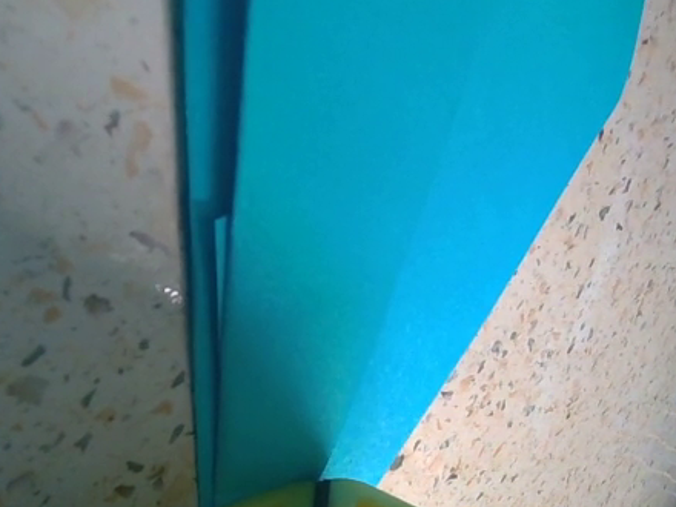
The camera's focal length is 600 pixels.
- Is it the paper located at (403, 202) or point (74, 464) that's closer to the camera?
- I'd say point (74, 464).
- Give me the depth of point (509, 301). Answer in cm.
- Somewhere near 11.6 centimeters.
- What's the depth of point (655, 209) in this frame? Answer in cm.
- 15.4 centimeters from the camera.
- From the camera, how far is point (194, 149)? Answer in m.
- The camera is 0.058 meters from point (194, 149).
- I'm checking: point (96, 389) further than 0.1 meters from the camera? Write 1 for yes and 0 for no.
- 0
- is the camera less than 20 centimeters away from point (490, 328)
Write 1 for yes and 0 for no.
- 1
